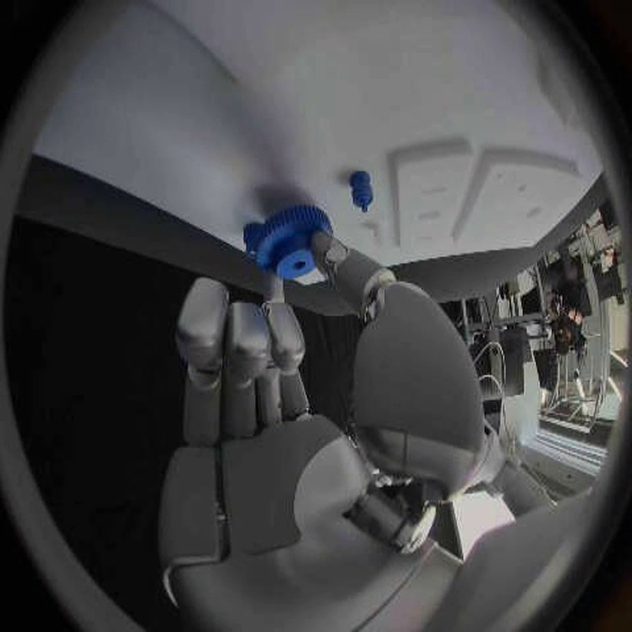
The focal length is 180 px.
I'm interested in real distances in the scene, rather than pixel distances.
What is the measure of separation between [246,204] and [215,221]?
3.7 cm

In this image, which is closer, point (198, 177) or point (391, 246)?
point (198, 177)

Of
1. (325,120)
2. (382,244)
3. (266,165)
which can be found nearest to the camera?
(325,120)

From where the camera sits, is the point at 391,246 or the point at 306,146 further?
the point at 391,246

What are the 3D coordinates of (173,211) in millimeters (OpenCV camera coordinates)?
(-114, -68, 110)

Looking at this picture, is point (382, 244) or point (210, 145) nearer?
point (210, 145)

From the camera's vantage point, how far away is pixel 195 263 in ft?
0.71

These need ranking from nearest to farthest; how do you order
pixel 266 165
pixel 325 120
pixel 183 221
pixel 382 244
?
pixel 325 120 < pixel 266 165 < pixel 183 221 < pixel 382 244

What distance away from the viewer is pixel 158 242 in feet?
0.50

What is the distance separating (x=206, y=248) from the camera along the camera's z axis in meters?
0.18

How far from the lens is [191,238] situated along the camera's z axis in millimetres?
158

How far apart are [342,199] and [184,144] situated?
111mm

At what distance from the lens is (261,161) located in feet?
0.29

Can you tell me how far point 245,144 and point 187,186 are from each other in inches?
2.07

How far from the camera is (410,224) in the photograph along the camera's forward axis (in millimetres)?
136

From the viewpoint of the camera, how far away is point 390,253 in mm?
205

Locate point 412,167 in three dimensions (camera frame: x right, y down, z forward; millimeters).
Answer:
(61, -70, 82)

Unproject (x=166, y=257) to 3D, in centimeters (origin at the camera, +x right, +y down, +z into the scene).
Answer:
(-19.2, -6.1, 18.4)

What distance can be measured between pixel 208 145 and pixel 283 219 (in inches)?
2.40

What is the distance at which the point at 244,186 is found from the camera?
10.5 centimetres

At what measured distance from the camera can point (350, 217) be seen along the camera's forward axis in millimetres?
144

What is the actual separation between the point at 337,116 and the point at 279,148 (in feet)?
0.11

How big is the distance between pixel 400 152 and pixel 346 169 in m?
0.04
